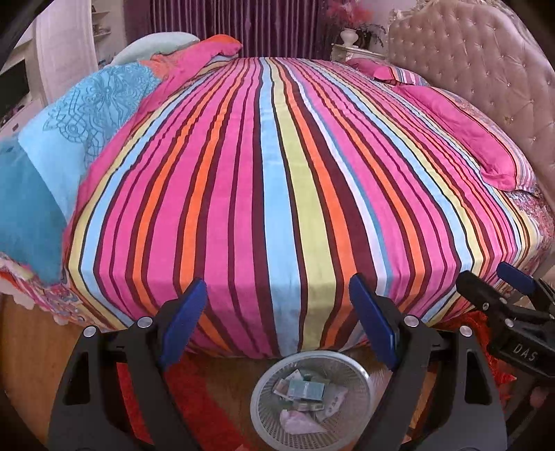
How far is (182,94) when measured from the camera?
21.65 inches

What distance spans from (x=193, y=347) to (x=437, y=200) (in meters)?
0.48

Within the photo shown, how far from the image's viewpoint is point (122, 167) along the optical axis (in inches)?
12.23

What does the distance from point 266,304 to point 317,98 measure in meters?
0.55

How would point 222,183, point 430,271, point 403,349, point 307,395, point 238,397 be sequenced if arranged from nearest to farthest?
point 403,349
point 430,271
point 222,183
point 307,395
point 238,397

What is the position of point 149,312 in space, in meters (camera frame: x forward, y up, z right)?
(0.222, -0.111, -0.164)

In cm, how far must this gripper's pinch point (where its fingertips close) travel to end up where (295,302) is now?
9.7

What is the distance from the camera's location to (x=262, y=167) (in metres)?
0.30

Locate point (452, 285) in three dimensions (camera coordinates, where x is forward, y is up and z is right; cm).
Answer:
(22.5, -8.7, 25.7)

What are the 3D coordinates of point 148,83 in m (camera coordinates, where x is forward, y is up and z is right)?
(0.441, 0.425, -0.384)

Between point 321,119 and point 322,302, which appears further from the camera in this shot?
point 321,119

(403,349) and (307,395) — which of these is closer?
(403,349)

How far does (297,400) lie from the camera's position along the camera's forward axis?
0.40 meters

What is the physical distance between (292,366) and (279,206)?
1.441 feet

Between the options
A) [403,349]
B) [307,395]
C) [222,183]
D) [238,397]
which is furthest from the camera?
[238,397]

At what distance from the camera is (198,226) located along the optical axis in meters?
0.24

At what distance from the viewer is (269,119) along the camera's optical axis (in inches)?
15.97

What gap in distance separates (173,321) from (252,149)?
306mm

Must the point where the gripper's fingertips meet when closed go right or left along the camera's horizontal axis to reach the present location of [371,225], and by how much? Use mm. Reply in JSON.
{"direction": "right", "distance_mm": 114}

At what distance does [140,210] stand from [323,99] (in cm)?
52.8

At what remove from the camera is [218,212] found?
24.8 cm

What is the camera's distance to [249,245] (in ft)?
0.74

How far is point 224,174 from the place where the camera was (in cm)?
29.0

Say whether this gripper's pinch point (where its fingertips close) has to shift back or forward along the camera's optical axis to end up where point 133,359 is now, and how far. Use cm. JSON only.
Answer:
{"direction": "back", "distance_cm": 8.1}

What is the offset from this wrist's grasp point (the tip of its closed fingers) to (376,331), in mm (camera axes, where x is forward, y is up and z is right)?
(-54, -10, 43)

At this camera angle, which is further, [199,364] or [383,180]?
[199,364]

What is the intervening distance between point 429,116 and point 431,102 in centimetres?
9.2
